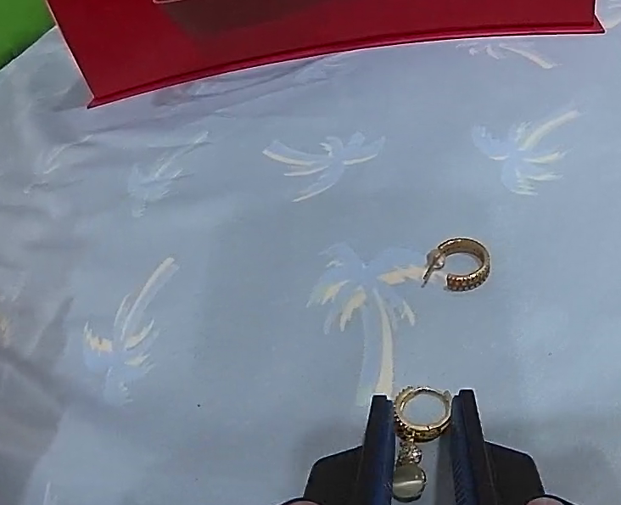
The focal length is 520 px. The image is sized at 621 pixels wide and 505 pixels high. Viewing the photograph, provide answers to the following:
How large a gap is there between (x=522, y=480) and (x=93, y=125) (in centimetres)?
31.3

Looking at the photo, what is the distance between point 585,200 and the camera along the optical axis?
15.6 centimetres

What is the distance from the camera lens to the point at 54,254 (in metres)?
0.225

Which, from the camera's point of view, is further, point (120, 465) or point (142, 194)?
point (142, 194)

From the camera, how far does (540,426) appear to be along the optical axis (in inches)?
4.42

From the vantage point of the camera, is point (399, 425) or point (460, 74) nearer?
point (399, 425)

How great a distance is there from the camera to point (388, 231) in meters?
0.171

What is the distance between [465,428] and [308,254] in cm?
8.9

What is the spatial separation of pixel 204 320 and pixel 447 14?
0.199 metres

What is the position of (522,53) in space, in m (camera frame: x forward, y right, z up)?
(0.231, 0.100, 0.100)

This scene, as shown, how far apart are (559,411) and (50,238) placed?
0.754 ft

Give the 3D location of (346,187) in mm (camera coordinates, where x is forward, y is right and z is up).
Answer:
(193, 13, 24)

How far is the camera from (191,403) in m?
0.148

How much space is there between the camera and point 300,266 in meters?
0.172

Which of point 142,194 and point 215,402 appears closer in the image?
point 215,402

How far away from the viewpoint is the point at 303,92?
0.834ft

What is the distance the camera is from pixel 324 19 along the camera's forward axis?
26.9 cm
